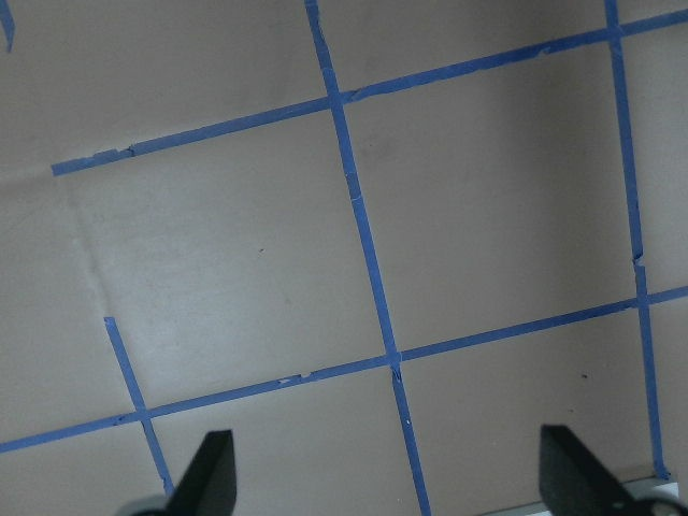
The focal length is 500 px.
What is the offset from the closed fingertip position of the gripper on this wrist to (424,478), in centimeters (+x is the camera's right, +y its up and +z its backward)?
(6.3, -16.4, -33.6)

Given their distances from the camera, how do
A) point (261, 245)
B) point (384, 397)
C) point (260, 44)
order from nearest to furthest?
1. point (260, 44)
2. point (261, 245)
3. point (384, 397)

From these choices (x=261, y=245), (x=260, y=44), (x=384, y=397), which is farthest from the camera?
(x=384, y=397)

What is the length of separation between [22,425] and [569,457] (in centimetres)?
51.9

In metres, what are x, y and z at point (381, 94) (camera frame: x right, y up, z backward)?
(0.026, 0.134, -0.414)

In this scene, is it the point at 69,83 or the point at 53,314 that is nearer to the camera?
the point at 69,83

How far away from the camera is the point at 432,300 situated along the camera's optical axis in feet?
1.491

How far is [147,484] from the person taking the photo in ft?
1.606

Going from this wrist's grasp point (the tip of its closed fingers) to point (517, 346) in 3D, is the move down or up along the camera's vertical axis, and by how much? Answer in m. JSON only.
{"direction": "down", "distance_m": 0.026}

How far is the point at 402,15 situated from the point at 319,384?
0.331 metres

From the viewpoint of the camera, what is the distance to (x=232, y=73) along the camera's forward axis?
408mm

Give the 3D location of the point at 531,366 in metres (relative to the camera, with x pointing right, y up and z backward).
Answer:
(0.172, -0.105, -0.471)

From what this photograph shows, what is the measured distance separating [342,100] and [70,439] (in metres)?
0.409

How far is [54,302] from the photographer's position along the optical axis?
44.7 cm

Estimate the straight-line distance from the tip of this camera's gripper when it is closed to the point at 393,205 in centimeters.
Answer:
29.5

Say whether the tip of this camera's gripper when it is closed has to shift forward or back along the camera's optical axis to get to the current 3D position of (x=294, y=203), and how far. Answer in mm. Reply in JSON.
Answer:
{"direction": "forward", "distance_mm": 272}

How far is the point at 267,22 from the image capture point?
0.399 meters

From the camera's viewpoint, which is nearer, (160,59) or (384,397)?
(160,59)

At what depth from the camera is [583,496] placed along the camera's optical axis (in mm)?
118

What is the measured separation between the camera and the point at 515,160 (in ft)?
1.406

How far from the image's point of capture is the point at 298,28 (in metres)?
0.401

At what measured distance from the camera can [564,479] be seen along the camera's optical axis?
128mm

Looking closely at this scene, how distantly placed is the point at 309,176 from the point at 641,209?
0.295 meters

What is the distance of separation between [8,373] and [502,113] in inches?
19.88

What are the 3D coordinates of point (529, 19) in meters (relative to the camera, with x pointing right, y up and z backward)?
(0.146, 0.191, -0.404)

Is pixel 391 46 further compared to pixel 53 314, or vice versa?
pixel 53 314

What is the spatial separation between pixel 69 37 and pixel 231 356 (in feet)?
0.987
